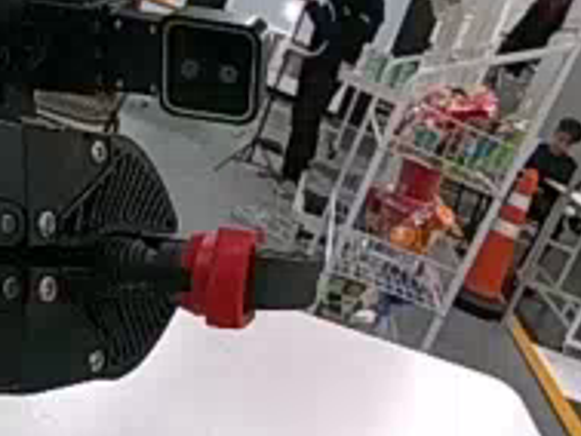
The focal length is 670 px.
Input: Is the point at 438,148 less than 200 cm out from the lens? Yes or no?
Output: yes
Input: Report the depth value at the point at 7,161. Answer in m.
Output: 0.161 m
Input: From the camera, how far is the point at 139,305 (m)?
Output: 0.190 m
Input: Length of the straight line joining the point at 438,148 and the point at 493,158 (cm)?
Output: 11.1 cm
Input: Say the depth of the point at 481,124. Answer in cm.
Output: 130.1 cm
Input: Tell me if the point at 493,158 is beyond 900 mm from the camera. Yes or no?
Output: yes
